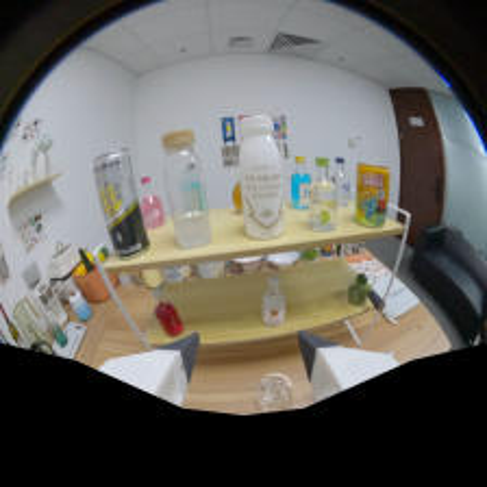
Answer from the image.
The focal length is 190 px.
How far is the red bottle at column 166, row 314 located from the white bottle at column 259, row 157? Approximately 27.0 cm.
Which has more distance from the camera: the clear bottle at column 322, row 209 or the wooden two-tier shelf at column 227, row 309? That would be the wooden two-tier shelf.
